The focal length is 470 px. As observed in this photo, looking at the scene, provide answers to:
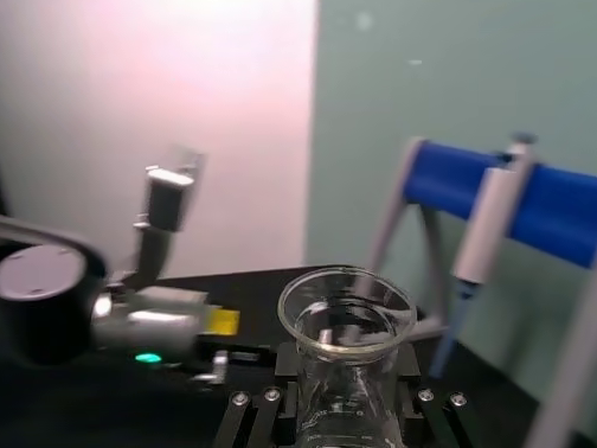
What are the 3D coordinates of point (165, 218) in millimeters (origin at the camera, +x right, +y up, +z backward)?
(-80, 3, -287)

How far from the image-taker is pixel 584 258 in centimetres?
33.7

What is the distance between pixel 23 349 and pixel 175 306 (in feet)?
0.382

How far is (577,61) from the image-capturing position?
0.444 m

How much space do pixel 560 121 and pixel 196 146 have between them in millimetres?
764

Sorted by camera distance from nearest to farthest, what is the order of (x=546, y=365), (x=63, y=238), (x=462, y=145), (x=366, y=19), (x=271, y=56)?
(x=63, y=238) < (x=546, y=365) < (x=462, y=145) < (x=366, y=19) < (x=271, y=56)

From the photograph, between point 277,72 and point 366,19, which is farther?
point 277,72

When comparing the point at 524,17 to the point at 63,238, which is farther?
the point at 524,17

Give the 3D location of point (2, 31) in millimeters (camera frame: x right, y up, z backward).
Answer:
(-555, 363, -892)

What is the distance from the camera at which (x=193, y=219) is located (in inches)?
43.17

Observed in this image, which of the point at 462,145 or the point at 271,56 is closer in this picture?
the point at 462,145

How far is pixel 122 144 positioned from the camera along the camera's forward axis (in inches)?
39.59

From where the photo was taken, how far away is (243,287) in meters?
0.736

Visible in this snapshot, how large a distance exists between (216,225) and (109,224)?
232 mm

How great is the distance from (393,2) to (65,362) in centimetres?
68.3

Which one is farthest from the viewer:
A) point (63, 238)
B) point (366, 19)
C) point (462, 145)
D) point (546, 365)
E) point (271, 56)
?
point (271, 56)

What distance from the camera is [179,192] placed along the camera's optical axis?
0.275 m

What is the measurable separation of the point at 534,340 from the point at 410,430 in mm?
449

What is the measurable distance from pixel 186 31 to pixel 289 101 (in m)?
0.260

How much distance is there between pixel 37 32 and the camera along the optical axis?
2.967 ft

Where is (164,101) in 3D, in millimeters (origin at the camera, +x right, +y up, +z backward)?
(-284, 261, -996)

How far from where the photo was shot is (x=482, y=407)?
49.5 cm

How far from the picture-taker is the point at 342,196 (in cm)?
95.8
